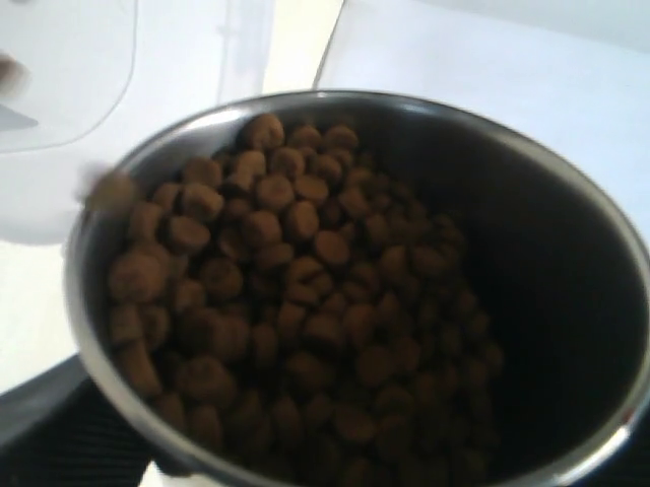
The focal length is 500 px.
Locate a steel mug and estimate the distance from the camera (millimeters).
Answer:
[356, 102], 115 millimeters

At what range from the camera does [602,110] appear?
36.1cm

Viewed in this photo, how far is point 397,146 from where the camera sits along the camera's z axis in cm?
11.8

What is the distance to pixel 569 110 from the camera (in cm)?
37.0

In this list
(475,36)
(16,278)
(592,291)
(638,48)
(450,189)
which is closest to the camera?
(592,291)

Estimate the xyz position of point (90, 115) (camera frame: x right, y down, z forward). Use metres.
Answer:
(-0.061, -0.028, 0.132)

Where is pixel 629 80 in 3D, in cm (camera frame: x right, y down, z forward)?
(21.5, -10.0, 35.5)

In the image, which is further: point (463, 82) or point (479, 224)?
point (463, 82)

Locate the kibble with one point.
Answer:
[275, 303]

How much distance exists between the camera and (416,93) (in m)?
0.423

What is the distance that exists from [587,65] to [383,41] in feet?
0.539

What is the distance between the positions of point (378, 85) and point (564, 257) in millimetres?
360

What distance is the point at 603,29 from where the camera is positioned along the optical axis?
36.6cm

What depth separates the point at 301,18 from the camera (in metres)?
0.441

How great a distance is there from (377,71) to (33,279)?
1.017ft

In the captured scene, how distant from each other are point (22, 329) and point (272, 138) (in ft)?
0.849

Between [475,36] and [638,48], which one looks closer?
[638,48]

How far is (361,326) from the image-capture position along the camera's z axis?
90 mm

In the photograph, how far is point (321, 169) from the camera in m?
0.110
